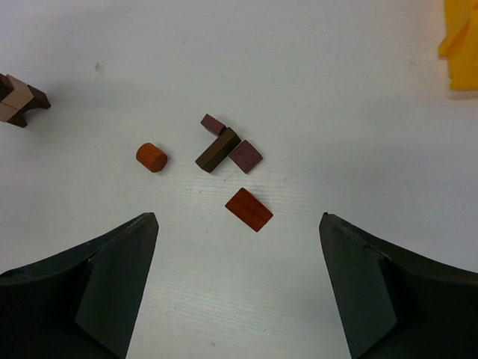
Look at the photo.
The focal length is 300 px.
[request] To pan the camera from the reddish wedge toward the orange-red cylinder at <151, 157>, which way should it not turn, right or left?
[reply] right
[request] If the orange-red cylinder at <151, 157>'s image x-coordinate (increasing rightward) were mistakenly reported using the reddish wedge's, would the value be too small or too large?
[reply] too large
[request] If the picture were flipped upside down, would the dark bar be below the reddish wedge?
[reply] yes
